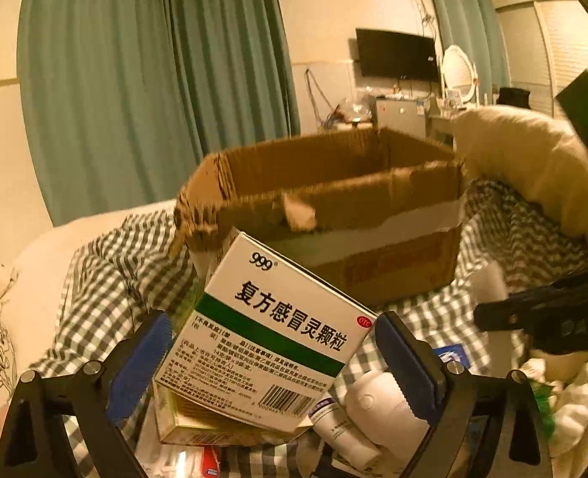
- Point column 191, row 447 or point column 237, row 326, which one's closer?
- point column 237, row 326
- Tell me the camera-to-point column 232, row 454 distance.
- approx. 0.134 m
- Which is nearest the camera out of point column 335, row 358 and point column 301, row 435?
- point column 335, row 358
